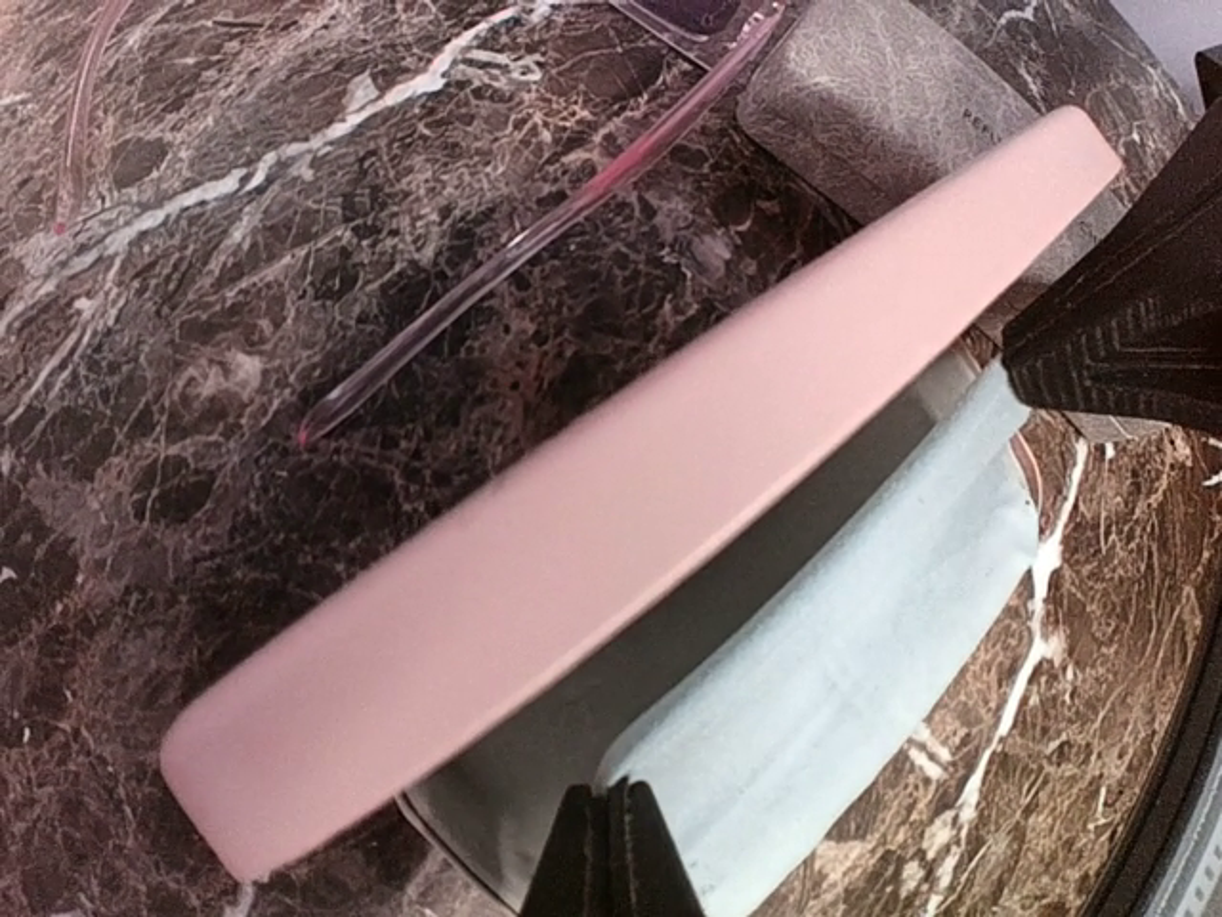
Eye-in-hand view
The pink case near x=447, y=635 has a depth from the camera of two inches.
